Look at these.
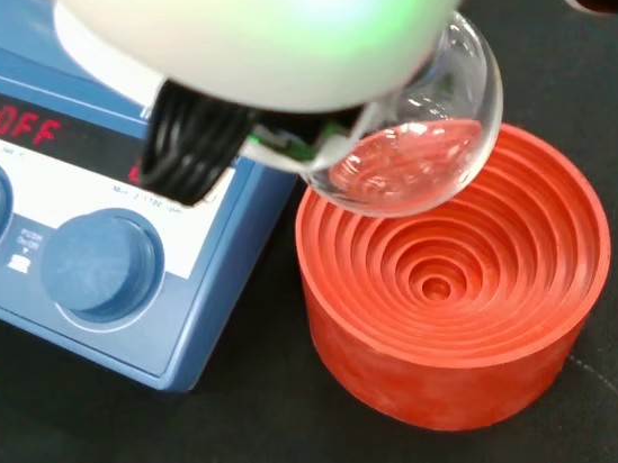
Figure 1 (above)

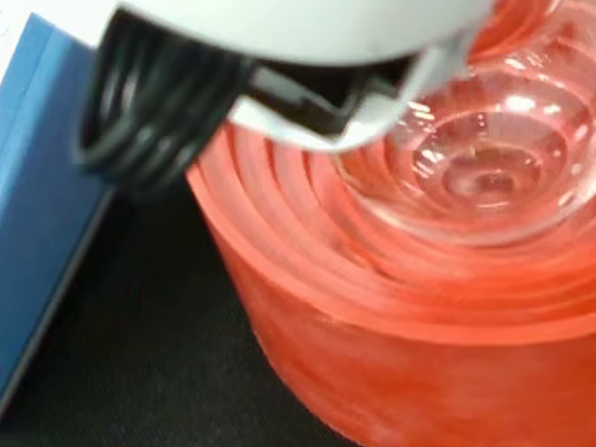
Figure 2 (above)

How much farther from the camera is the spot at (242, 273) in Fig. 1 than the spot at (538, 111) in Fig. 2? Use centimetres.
8.4 cm
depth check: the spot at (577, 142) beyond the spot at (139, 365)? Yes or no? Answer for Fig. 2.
no
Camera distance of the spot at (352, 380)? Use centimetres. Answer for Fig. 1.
roughly 22.5 cm
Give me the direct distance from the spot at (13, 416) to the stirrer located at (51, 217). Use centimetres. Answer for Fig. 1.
roughly 7.0 cm
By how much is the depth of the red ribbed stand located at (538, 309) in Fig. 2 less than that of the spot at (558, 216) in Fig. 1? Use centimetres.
8.9 cm
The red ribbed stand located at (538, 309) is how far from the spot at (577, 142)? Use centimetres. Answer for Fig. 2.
roughly 3.0 cm
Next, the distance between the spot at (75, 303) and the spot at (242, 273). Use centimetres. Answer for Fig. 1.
roughly 5.4 cm
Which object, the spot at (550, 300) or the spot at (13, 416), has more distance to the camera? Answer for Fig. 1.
the spot at (13, 416)
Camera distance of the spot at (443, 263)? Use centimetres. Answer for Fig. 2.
roughly 15.3 cm
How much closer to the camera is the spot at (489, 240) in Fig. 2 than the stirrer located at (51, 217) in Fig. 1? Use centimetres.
8.4 cm
